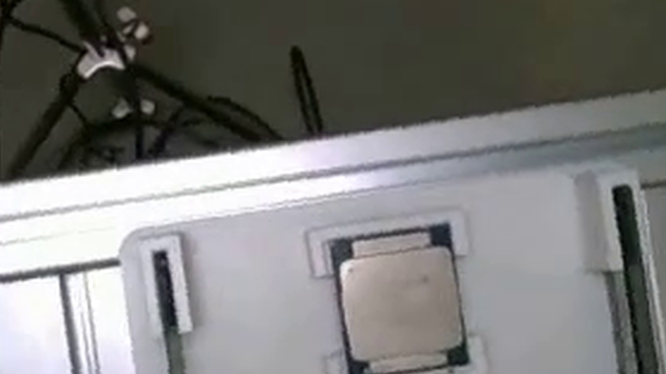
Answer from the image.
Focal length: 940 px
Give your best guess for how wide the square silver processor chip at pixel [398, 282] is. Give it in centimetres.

~4.4 cm

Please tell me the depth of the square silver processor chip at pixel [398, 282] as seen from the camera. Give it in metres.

~0.340 m

